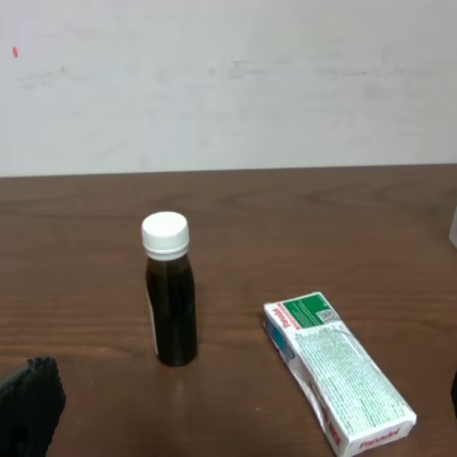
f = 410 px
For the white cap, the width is 28 millimetres.
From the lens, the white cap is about 255 millimetres away.
